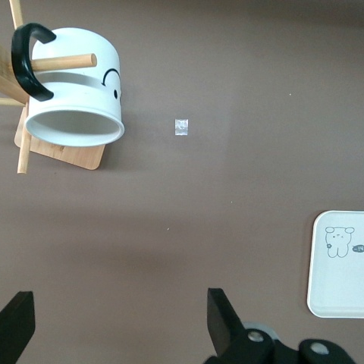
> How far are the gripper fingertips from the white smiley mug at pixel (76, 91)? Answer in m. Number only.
0.174
